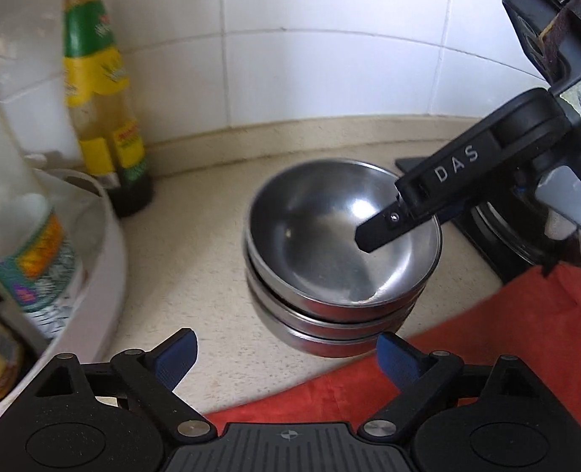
Q1. How much greater is the camera distance to pixel column 146, row 264 than to the top bowl seen at column 340, row 234 in cm? Return JSON.
A1. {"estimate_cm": 4.7}

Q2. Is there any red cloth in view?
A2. Yes, there is red cloth in view.

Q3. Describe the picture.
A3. A wrist or gripper camera view shows shiny metal bowls nested on a light countertop, with a black gripper arm reaching over the rim, red fabric in front, and bottles to the left.

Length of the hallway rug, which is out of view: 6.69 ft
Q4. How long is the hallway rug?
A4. The hallway rug is 6.69 ft long.

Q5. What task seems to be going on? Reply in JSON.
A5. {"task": "handling stacked metal bowls on a counter"}

